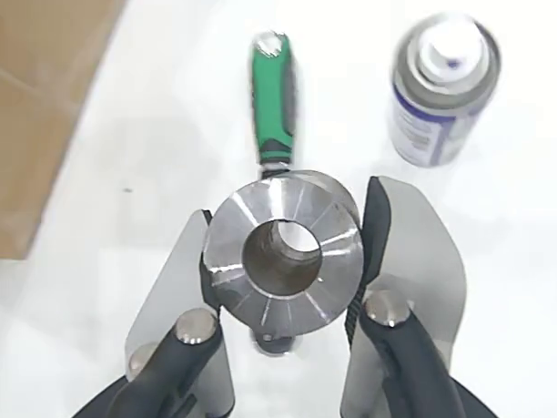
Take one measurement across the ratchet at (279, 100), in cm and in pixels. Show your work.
Physical size ≈ 2.9 cm
Edges: (250, 102), (297, 100)
Size in pixels = sqrt((297 - 250)^2 + (102 - 100)^2) = 47 px
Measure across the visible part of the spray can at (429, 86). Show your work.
Physical size ≈ 4.1 cm
Edges: (392, 78), (489, 101)
Size in pixels = sqrt((489 - 392)^2 + (101 - 78)^2) = 100 px
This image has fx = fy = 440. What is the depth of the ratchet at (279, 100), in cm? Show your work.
Distance from the camera = focal length * physical size / size in pixels = 440 * 2.9 / 47 = 27.1 cm
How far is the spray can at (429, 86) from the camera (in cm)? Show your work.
Distance from the camera = focal length * physical size / size in pixels = 440 * 4.1 / 100 = 18.0 cm
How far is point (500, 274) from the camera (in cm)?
25.3
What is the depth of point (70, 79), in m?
0.307
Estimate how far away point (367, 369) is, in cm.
8.2
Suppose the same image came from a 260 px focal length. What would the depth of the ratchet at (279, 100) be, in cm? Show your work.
Distance from the camera = focal length * physical size / size in pixels = 260 * 2.9 / 47 = 16.0 cm
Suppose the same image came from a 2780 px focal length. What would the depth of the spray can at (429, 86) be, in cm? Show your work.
Distance from the camera = focal length * physical size / size in pixels = 2780 * 4.1 / 100 = 114.0 cm
